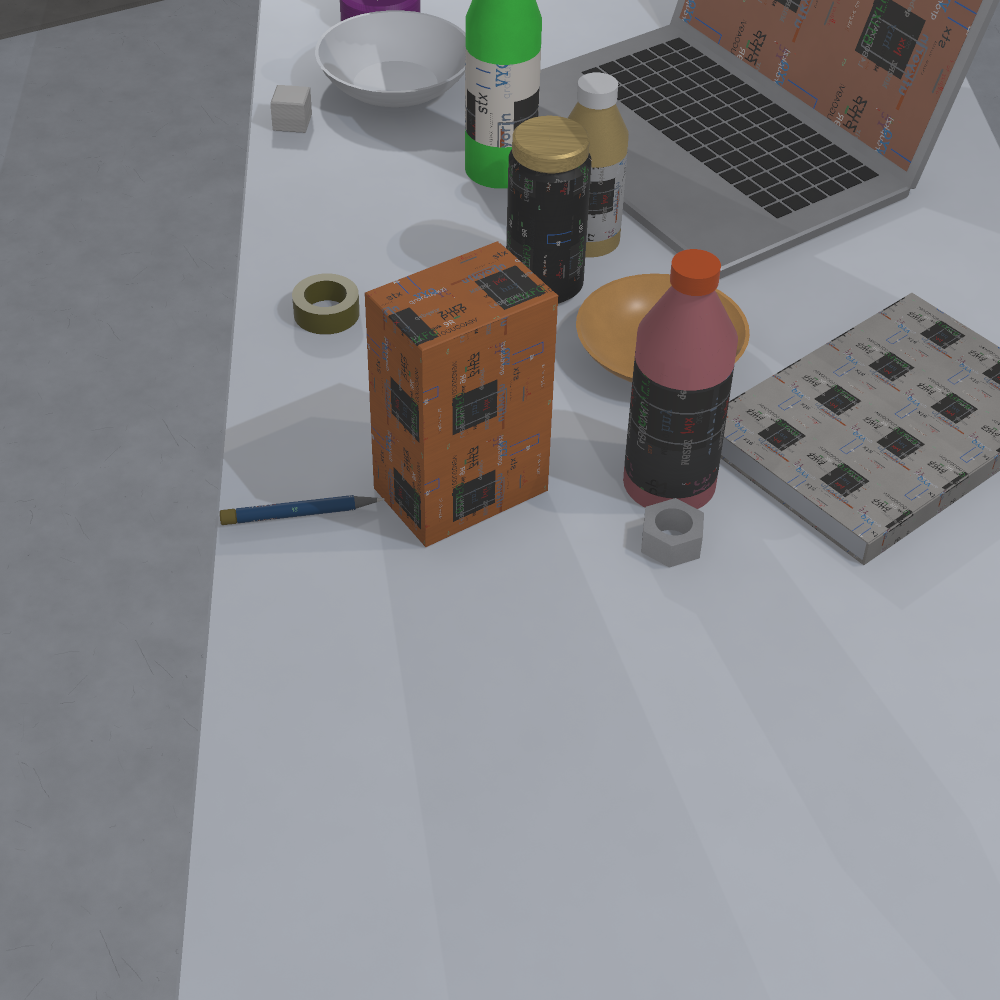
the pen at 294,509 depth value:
112.9 cm
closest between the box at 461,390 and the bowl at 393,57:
the box
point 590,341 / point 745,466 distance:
15.8 cm
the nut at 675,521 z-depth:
112.8 cm
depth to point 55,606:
203.3 cm
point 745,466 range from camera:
117.0 cm
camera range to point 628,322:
128.0 cm
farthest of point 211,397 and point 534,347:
point 211,397
